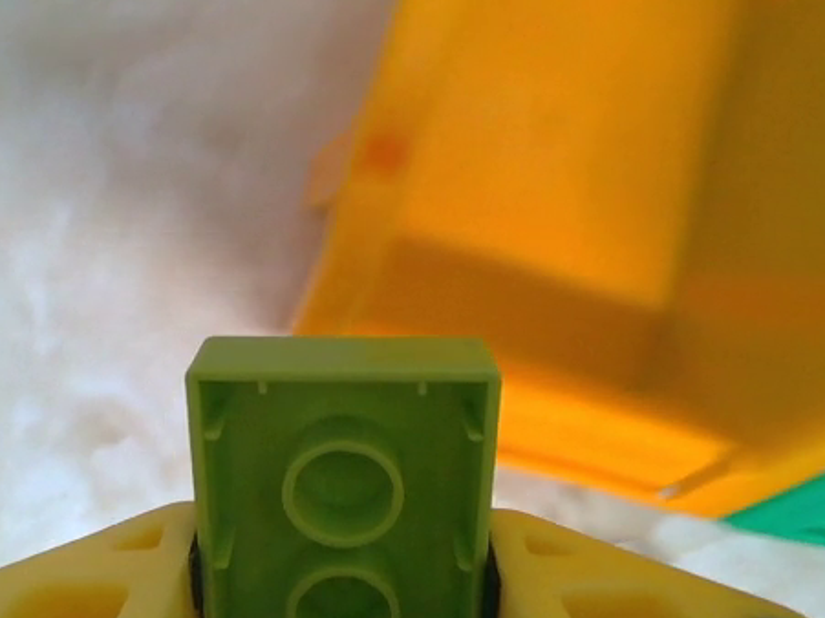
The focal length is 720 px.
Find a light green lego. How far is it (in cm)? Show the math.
Position in the image: (344, 448)
Edge pixels: (198, 526), (487, 526)
Apparent size = 487 - 198 = 289 px
Real size ≈ 3.1 cm
Distance from the camera = focal length · real size / apparent size = 720 · 3.1 / 289 = 7.7 cm
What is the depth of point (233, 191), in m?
0.186
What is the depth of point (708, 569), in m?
0.216
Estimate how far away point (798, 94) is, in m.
0.177
